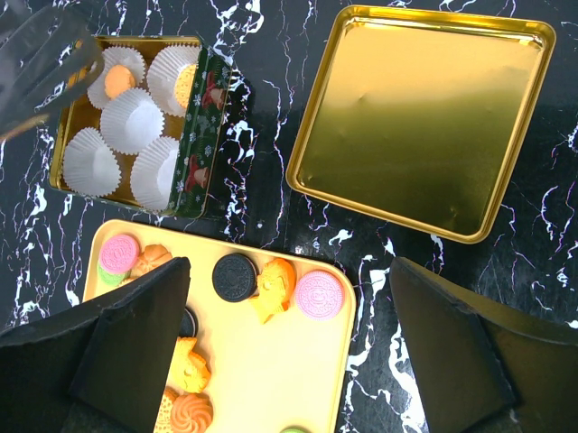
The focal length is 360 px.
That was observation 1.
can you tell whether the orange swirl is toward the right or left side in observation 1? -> left
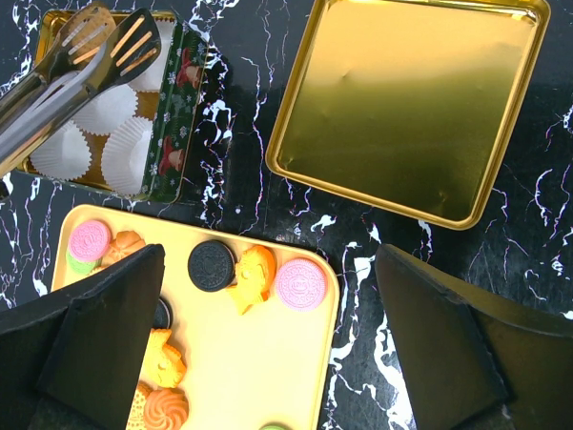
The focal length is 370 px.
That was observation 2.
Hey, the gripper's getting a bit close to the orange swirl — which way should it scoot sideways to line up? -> left
